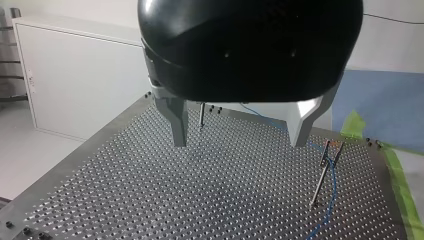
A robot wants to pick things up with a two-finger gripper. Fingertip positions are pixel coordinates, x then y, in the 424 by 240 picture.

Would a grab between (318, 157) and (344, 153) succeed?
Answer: Yes

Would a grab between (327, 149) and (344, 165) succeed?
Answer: Yes

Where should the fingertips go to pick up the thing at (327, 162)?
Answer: [[323, 147], [340, 166]]

